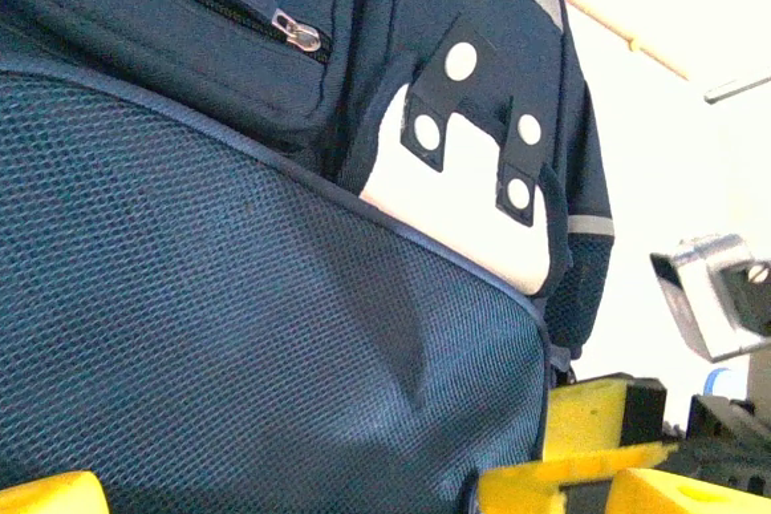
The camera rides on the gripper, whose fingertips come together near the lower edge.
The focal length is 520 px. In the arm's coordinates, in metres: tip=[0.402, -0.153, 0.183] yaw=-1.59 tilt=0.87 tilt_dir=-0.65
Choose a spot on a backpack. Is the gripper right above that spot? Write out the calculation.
Backpack: at (268, 246)
Spot straight below the gripper: (249, 471)
Gap right in the image ≈ 0.002 m
Gap up in the image ≈ 0.059 m
Image right, in the arm's axes = (cos(yaw), sin(yaw)) = (cos(-1.59), sin(-1.59)) = (-0.019, -1.000)
Image up, in the arm's axes = (-sin(yaw), cos(yaw)) = (1.000, -0.019)
Move = gap right × image right + gap up × image up = 0.002 × (-0.019, -1.000) + 0.059 × (1.000, -0.019) = (0.059, -0.003) m
Goal = tip + move = (0.402, -0.153) + (0.059, -0.003) = (0.461, -0.156) m
Length of the move = √(0.059² + (-0.003)²) = 0.059 m
Lined up (within 0.02 m)? 0.059 ≥ 0.02, so no
